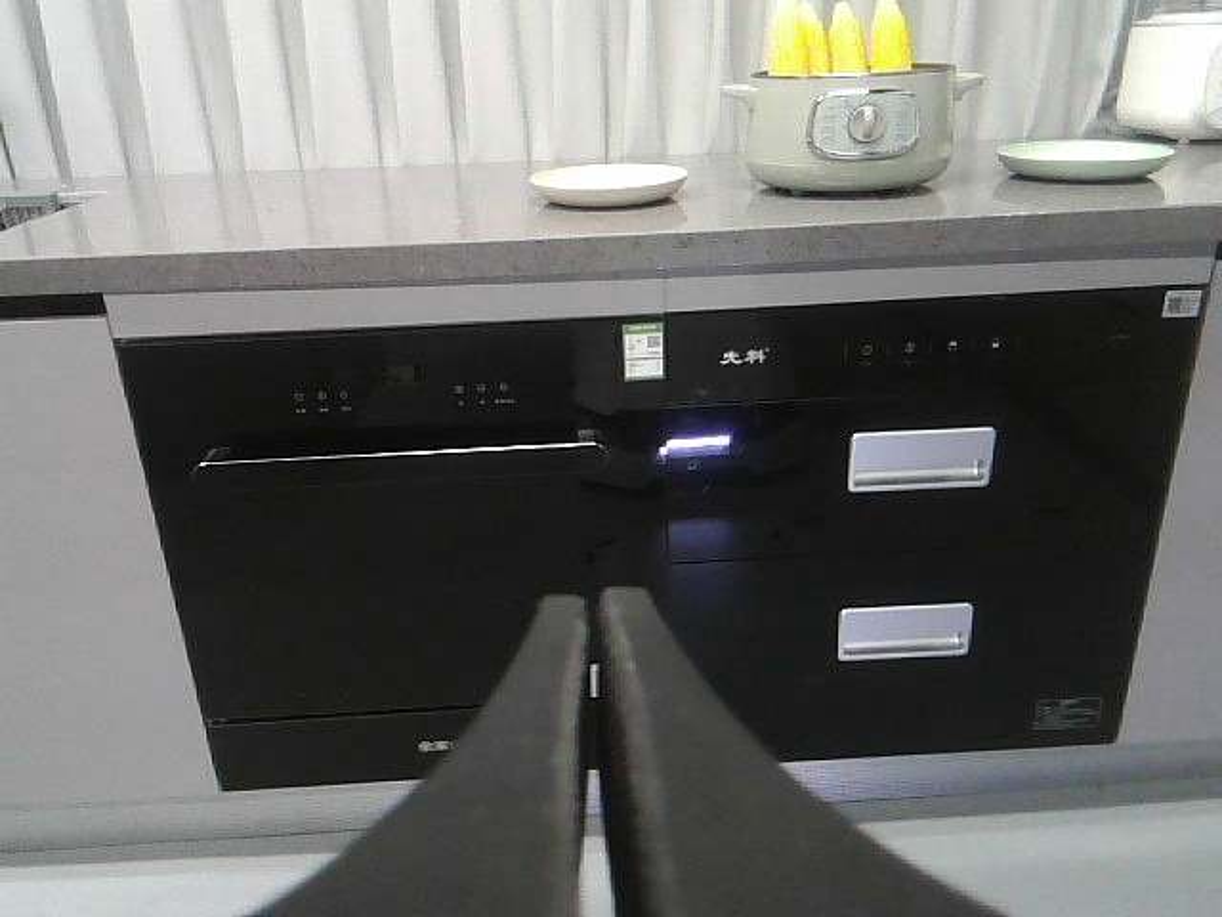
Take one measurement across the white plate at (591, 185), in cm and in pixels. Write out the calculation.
True size: about 17.2 cm
Edge pixels: (535, 189), (682, 181)
Size in the image = sqrt((682 - 535)^2 + (189 - 181)^2) = 147 px
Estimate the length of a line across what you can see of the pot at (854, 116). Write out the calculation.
True size: about 12.2 cm
Edge pixels: (852, 75), (858, 190)
Size in the image = sqrt((858 - 852)^2 + (190 - 75)^2) = 115 px
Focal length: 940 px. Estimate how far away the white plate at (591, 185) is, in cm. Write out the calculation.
Depth = focal length * true size / size in the image = 940 * 17.2 / 147 = 110.0 cm
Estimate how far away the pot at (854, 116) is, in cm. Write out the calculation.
Depth = focal length * true size / size in the image = 940 * 12.2 / 115 = 99.7 cm
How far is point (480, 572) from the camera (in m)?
1.134
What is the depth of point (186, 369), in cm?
102.4
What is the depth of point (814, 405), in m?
1.053
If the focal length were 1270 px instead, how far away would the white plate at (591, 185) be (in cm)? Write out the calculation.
Depth = focal length * true size / size in the image = 1270 * 17.2 / 147 = 148.6 cm
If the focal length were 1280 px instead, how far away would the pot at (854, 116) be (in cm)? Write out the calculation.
Depth = focal length * true size / size in the image = 1280 * 12.2 / 115 = 135.8 cm
